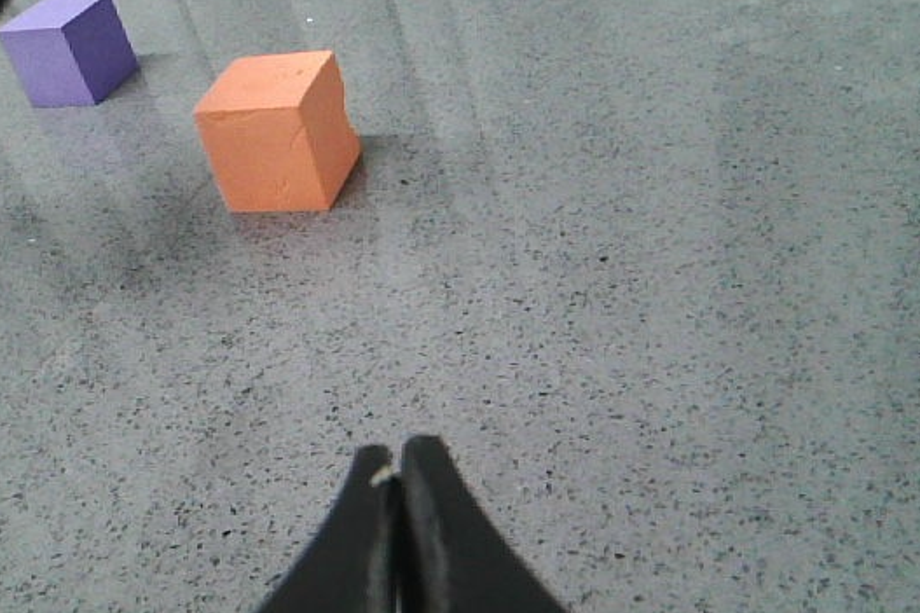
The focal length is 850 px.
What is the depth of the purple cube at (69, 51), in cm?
62.4
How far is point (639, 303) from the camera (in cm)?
33.4
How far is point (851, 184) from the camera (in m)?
0.363
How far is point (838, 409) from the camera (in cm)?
27.5
